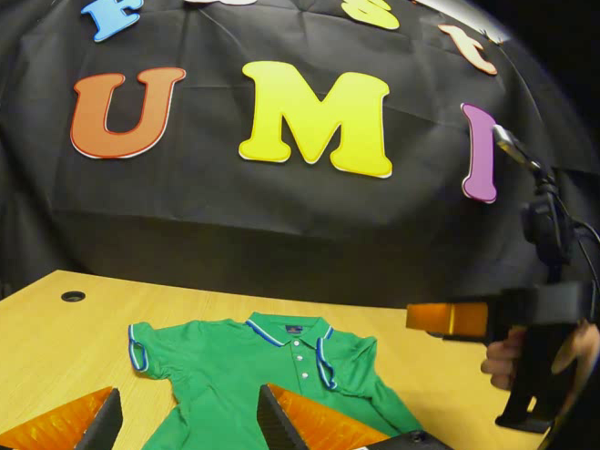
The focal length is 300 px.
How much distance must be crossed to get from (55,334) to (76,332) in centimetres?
3.8

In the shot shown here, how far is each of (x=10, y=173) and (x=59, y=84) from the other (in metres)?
0.324

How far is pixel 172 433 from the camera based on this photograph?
7.77 inches

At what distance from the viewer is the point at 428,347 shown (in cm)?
49.4

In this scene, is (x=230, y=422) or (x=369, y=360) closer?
(x=230, y=422)

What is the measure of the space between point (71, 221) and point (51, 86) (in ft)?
1.528

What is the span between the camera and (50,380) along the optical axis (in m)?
0.203

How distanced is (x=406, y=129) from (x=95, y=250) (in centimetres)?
83.2

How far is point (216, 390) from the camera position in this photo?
28.0cm

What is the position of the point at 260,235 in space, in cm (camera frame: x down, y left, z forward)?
(2.6, 8.4, 62.6)

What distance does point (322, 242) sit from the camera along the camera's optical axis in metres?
0.650

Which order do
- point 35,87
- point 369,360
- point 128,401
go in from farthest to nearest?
point 35,87, point 369,360, point 128,401

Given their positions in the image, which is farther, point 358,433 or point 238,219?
point 238,219

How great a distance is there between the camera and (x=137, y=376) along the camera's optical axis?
27.2 cm

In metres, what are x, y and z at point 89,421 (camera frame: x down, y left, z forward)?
(0.087, 0.076, 0.066)

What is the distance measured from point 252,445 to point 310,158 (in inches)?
23.47

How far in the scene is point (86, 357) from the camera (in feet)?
0.896

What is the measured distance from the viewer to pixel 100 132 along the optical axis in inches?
21.89

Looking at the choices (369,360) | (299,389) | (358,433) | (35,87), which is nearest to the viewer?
(358,433)

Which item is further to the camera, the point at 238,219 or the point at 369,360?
the point at 238,219

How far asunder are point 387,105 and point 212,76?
421 mm

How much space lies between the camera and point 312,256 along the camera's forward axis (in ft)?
2.138

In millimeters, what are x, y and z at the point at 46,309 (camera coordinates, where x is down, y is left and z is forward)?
(160, 443, 352)
